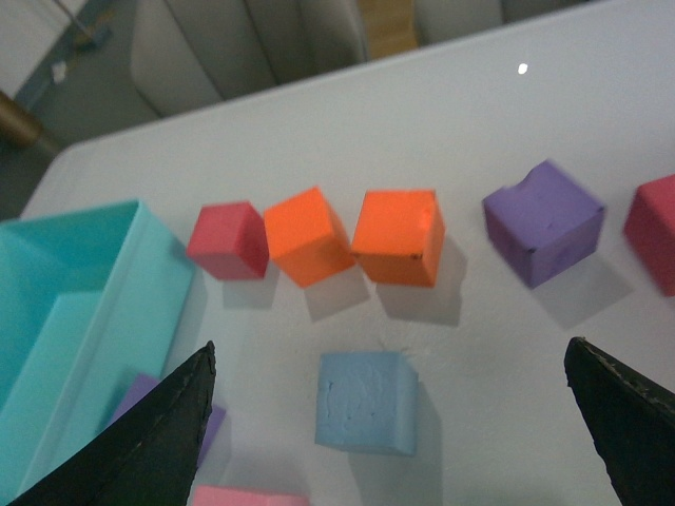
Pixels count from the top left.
1. Figure out whether the spot at pixel <36, 362> or the spot at pixel <328, 461> is nearer the camera.
(A) the spot at pixel <36, 362> (B) the spot at pixel <328, 461>
(B) the spot at pixel <328, 461>
2. The spot at pixel <209, 17> — depth?
(A) 1.35 m (B) 0.24 m (C) 0.76 m (D) 0.43 m
(C) 0.76 m
3. what depth is the spot at pixel <309, 341> at
(A) 0.25 m (B) 0.39 m
(B) 0.39 m
4. How much is the distance from the spot at pixel <328, 461> to the spot at pixel <262, 483>?
(A) 0.04 m (B) 0.06 m
(B) 0.06 m
5. distance camera the spot at pixel <254, 438>
(A) 1.52 m (B) 0.37 m (C) 0.75 m
(B) 0.37 m
6. Guess how far the spot at pixel <262, 483> is from the lens.
(A) 0.63 m (B) 2.13 m (C) 1.16 m (D) 0.34 m
(D) 0.34 m
